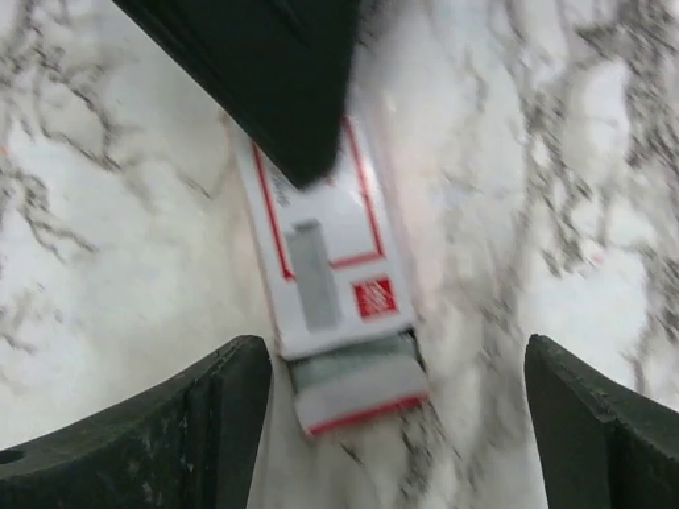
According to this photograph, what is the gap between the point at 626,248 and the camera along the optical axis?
0.165 meters

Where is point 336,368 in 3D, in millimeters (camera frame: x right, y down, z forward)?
(0, 31, 154)

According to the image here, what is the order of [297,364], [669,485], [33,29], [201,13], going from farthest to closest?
[33,29]
[297,364]
[201,13]
[669,485]

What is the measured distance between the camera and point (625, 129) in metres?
0.167

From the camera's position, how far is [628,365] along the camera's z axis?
0.162 m

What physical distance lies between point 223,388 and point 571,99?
130 millimetres

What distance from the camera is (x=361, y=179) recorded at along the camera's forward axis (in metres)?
0.156

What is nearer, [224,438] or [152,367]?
[224,438]

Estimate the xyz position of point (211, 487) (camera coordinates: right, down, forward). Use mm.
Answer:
(-24, 44, 110)

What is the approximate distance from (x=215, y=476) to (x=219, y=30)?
85 millimetres

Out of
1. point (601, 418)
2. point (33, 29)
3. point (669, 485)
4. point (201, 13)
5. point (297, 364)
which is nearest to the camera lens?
point (669, 485)

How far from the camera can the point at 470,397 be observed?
0.163 m

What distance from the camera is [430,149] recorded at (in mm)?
169

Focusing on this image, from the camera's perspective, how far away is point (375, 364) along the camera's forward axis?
15.5cm

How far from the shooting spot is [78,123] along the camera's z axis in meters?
0.172

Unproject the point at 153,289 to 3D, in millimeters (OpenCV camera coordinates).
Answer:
(-52, 10, 168)

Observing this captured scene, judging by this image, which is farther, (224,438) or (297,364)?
(297,364)

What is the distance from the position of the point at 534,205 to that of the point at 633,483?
0.359 ft

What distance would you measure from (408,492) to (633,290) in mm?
91

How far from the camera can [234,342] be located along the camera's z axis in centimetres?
14.2

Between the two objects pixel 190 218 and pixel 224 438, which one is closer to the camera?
pixel 224 438

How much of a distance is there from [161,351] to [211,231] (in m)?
0.036

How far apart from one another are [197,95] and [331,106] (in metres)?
0.057
